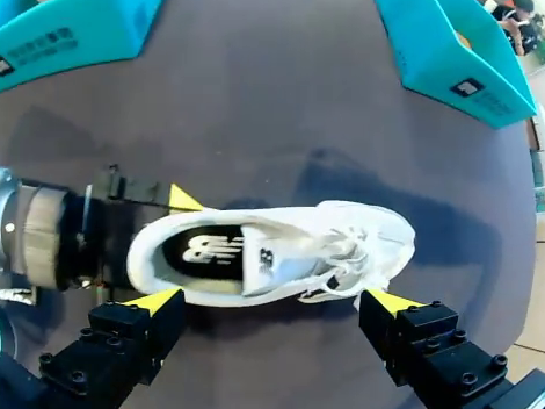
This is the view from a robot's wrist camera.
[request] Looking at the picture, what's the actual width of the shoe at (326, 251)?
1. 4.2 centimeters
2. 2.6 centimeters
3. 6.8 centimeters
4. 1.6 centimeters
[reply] 3. 6.8 centimeters
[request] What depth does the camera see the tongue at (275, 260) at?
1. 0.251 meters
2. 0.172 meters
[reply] 2. 0.172 meters
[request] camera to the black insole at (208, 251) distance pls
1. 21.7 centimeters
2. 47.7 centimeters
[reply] 1. 21.7 centimeters
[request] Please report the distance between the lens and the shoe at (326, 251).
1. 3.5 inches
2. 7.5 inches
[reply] 2. 7.5 inches
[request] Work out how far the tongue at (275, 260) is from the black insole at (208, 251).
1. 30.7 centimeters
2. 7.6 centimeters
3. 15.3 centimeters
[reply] 2. 7.6 centimeters
